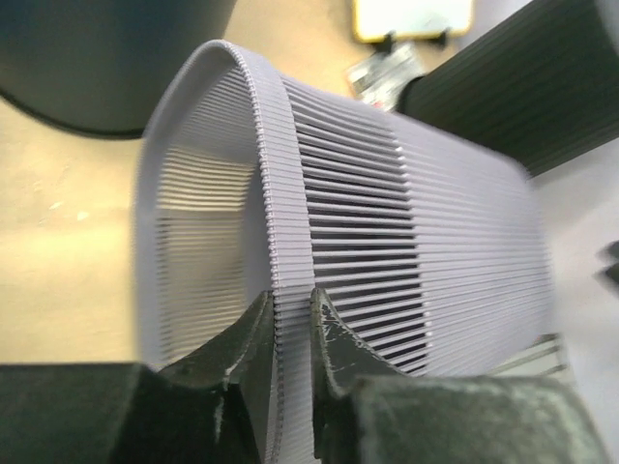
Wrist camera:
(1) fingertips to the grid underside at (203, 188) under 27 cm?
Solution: yes
